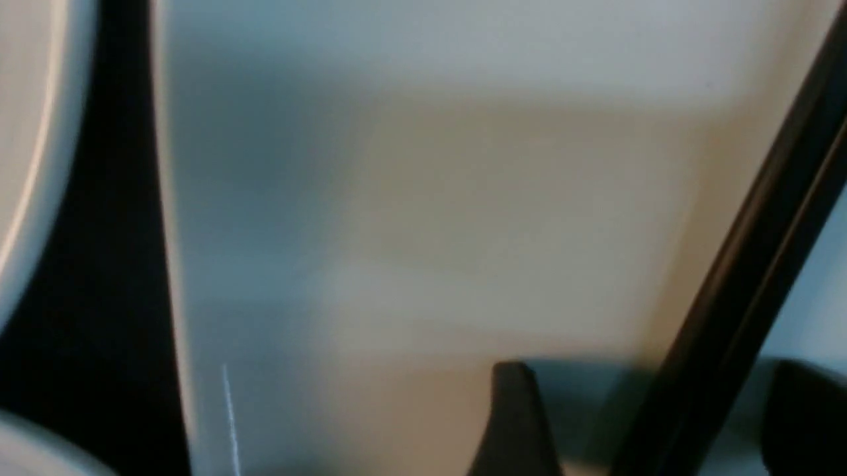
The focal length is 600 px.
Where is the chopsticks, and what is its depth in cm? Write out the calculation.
Pixel: (747, 291)
Edges: (726, 238), (798, 274)
Apparent size = sqrt((798 - 726)^2 + (274 - 238)^2) = 80 px
True size ≈ 1.3 cm
Distance from the camera = focal length * true size / apparent size = 600 * 1.3 / 80 = 9.8 cm
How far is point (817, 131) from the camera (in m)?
0.100
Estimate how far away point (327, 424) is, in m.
0.124
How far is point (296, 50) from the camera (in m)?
0.099
